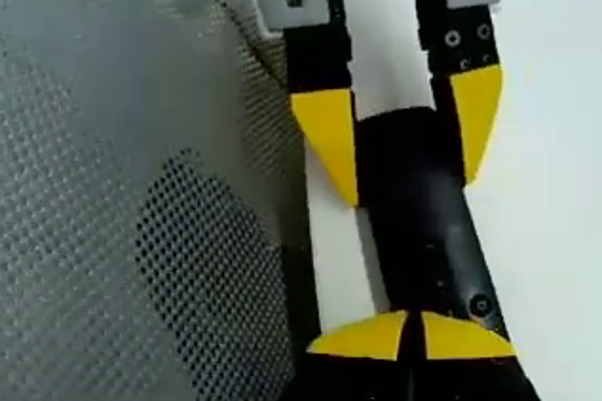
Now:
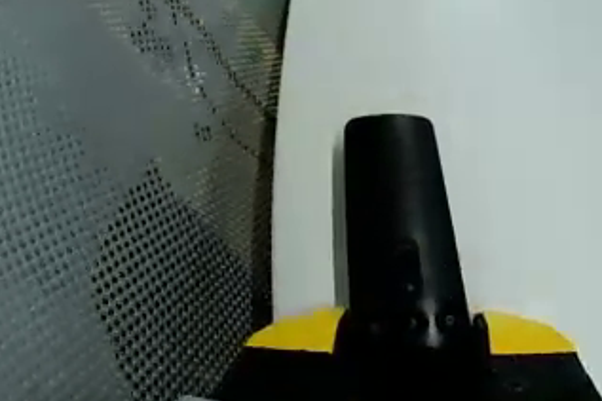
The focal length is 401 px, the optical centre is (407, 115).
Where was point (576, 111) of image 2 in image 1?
[581, 101]
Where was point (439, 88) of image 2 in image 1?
hidden
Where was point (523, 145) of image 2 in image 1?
[533, 135]
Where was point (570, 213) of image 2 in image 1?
[574, 201]
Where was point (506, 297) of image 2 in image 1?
[519, 278]
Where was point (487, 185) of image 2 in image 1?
[502, 174]
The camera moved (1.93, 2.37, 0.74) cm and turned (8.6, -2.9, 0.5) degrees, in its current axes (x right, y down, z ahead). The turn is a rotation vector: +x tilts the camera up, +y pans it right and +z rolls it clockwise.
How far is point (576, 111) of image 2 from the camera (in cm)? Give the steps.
In image 1: (581, 101)
Lens distortion: too large to triangulate
Estimated depth ≈ 19.0 cm
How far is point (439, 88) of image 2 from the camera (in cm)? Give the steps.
In image 1: hidden, so can't triangulate
Estimated depth ≈ 19.8 cm
